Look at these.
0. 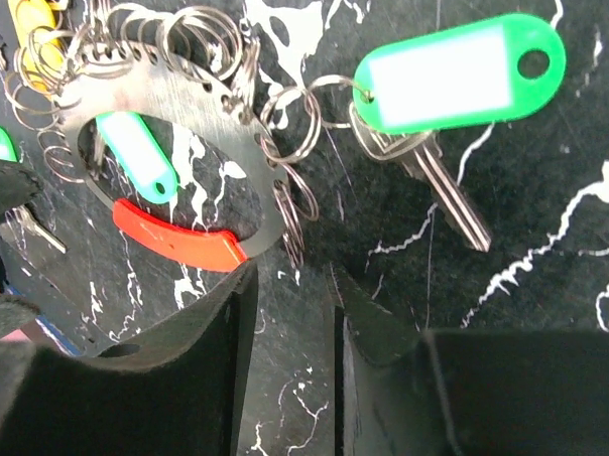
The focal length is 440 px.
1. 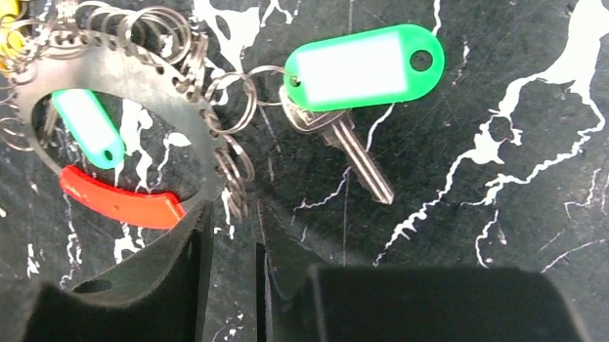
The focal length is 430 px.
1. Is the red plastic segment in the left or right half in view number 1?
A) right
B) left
B)
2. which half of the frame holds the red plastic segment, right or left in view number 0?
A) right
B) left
B)
